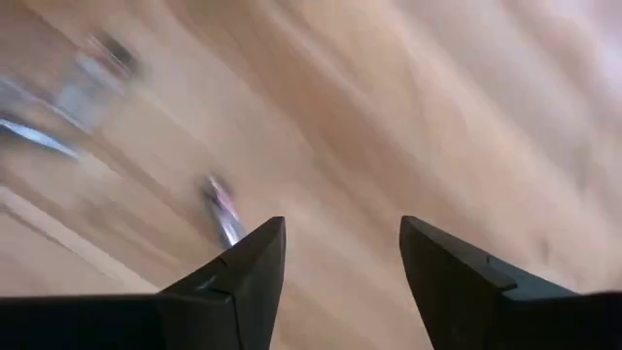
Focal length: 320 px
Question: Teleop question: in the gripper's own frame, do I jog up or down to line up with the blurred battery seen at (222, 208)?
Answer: down

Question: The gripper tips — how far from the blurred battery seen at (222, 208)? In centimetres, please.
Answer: 10.9 centimetres

